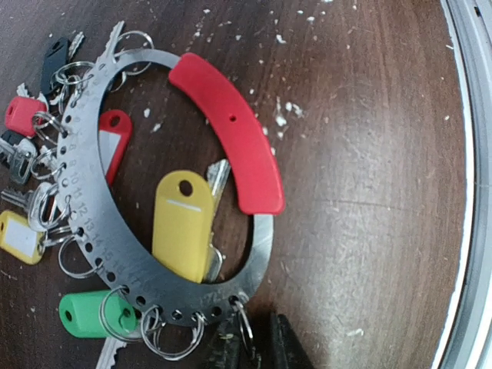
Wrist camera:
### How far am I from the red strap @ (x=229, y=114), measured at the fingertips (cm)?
8.5 cm.

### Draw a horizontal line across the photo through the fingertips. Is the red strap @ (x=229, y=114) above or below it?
Above.

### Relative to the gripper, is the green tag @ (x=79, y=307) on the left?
Yes.

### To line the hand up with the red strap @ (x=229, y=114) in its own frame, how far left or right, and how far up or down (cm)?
1.2 cm to the left / 7.2 cm up.

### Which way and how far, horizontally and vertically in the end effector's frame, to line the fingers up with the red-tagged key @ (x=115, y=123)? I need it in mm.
68 mm to the left / 71 mm up.

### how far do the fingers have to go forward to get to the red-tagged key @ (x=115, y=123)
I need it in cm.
5.0 cm.

